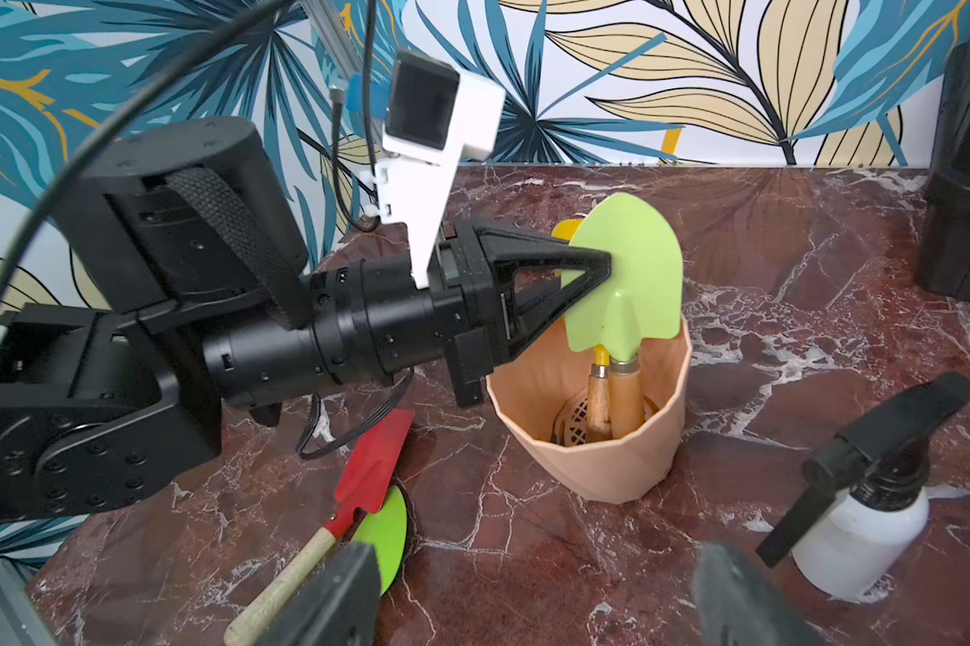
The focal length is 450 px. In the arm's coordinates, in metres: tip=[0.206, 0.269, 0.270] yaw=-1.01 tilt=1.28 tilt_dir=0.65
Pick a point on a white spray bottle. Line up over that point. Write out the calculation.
White spray bottle: pixel (858, 532)
Going straight down, the gripper lands: below the image
Offset right in the image ~ 0.114 m
Offset up in the image ~ 0.054 m
Image right, in the arm's axes = (cos(yaw), sin(yaw)) = (cos(-1.01), sin(-1.01)) = (0.532, -0.847)
Image up, in the arm's axes = (-sin(yaw), cos(yaw)) = (0.847, 0.532)
Move = offset right * image right + offset up * image up = 0.114 * (0.532, -0.847) + 0.054 * (0.847, 0.532) = (0.106, -0.068) m
Goal = tip + move = (0.206, 0.269) + (0.106, -0.068) = (0.312, 0.201) m
Length of the move = sqrt(0.106**2 + (-0.068)**2) = 0.126 m
Lined up before the move (within 0.02 m)? 0.126 >= 0.02, so no
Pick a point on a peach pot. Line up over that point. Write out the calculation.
Peach pot: pixel (598, 455)
Going straight down, the gripper lands: below the image
Offset right in the image ~ -0.006 m
Offset up in the image ~ 0.100 m
Image right, in the arm's axes = (cos(yaw), sin(yaw)) = (cos(-1.01), sin(-1.01)) = (0.532, -0.847)
Image up, in the arm's axes = (-sin(yaw), cos(yaw)) = (0.847, 0.532)
Move = offset right * image right + offset up * image up = -0.006 * (0.532, -0.847) + 0.100 * (0.847, 0.532) = (0.082, 0.058) m
Goal = tip + move = (0.206, 0.269) + (0.082, 0.058) = (0.288, 0.327) m
Length of the move = sqrt(0.082**2 + 0.058**2) = 0.100 m
Lined up before the move (within 0.02 m)? 0.100 >= 0.02, so no
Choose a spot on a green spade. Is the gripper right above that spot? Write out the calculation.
Green spade: pixel (635, 274)
Going straight down, the gripper lands: below the image
Offset right in the image ~ 0.035 m
Offset up in the image ~ 0.199 m
Image right, in the arm's axes = (cos(yaw), sin(yaw)) = (cos(-1.01), sin(-1.01)) = (0.532, -0.847)
Image up, in the arm's axes = (-sin(yaw), cos(yaw)) = (0.847, 0.532)
Move = offset right * image right + offset up * image up = 0.035 * (0.532, -0.847) + 0.199 * (0.847, 0.532) = (0.187, 0.076) m
Goal = tip + move = (0.206, 0.269) + (0.187, 0.076) = (0.393, 0.345) m
Length of the move = sqrt(0.187**2 + 0.076**2) = 0.202 m
Lined up (within 0.02 m)? 0.202 >= 0.02, so no
